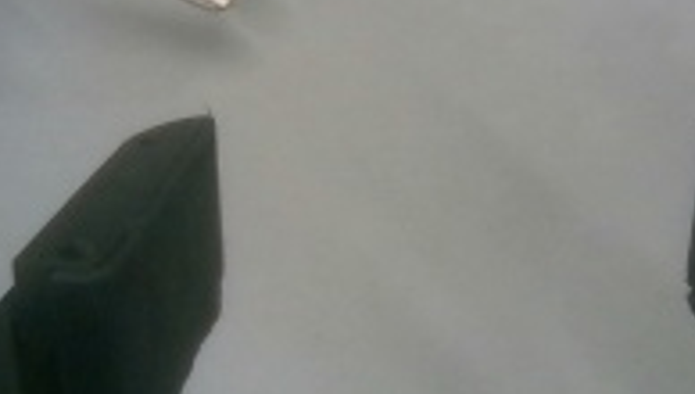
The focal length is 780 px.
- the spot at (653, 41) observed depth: 0.216 metres.
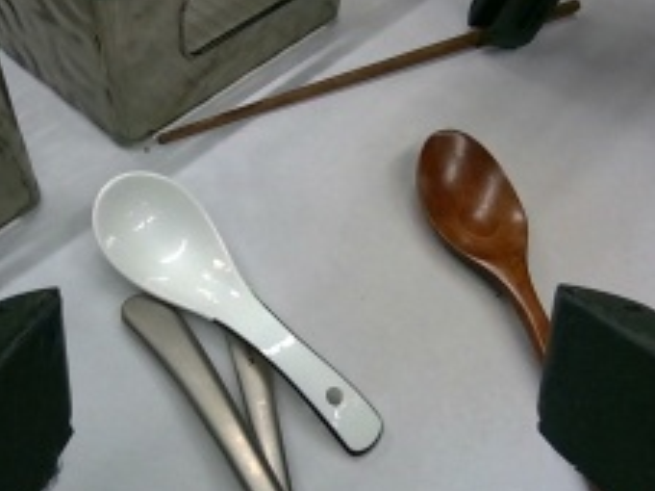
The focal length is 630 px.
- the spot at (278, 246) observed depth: 0.255 metres.
